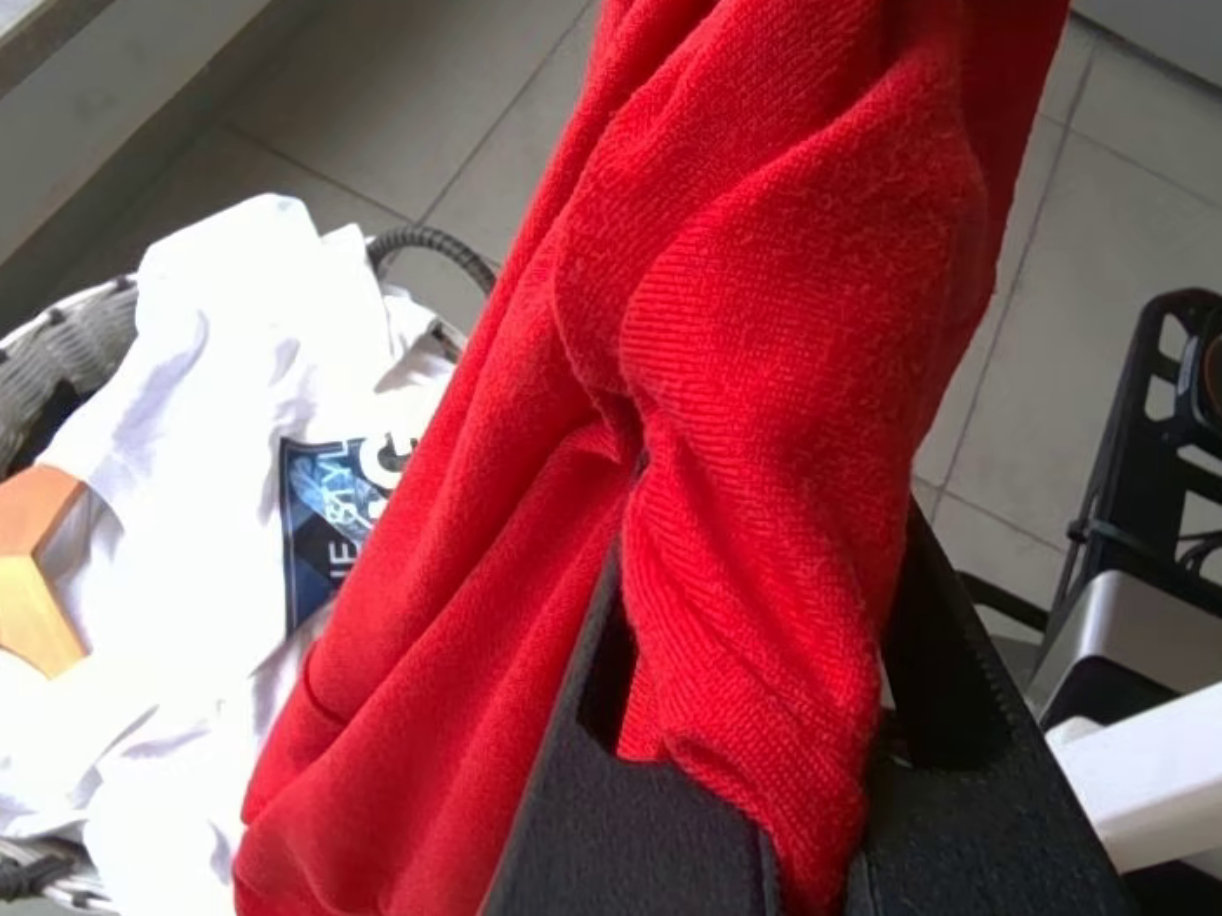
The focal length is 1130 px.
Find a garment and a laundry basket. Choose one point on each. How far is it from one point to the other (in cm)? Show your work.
Garment: at (96, 753), depth ≈ 55.2 cm
Laundry basket: at (66, 345), depth ≈ 66.3 cm
Offset in the image plane ≈ 22.5 cm
Depth offset = 66.3 − 55.2 = 11.1 cm
Straight-line distance = √(offset in the image plane² + depth offset²) = √(22.5² + 11.1²) = 25.1 cm
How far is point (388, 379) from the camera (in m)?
0.660
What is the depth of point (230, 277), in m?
0.664
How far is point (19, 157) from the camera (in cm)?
89.8
